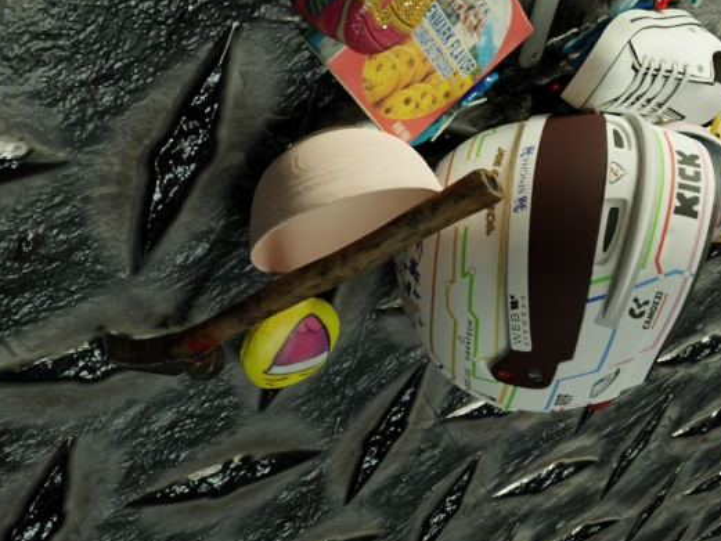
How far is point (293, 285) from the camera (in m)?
0.928
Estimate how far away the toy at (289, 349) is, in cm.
109.4
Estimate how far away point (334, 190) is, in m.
0.917
